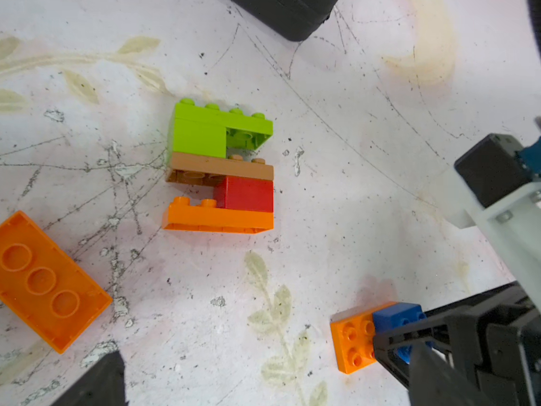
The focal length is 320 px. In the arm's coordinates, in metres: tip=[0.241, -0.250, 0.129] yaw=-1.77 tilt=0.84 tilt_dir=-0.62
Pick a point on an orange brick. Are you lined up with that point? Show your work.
Orange brick: at (16, 261)
Spot straight below the gripper: (189, 328)
Gap right in the picture ≈ -0.090 m
Gap up in the picture ≈ 0.035 m
Picture right, in the arm's axes = (cos(yaw), sin(yaw)) = (cos(-1.77), sin(-1.77)) = (-0.198, -0.980)
Picture up, in the arm's axes = (-sin(yaw), cos(yaw)) = (0.980, -0.198)
Move = gap right × picture right + gap up × picture up = -0.090 × (-0.198, -0.980) + 0.035 × (0.980, -0.198) = (0.052, 0.081) m
New position = tip + move = (0.241, -0.250) + (0.052, 0.081) = (0.293, -0.169) m
Distance to move = √(0.052² + 0.081²) = 0.096 m
Lined up (within 0.02 m)? 0.096 ≥ 0.02, so no
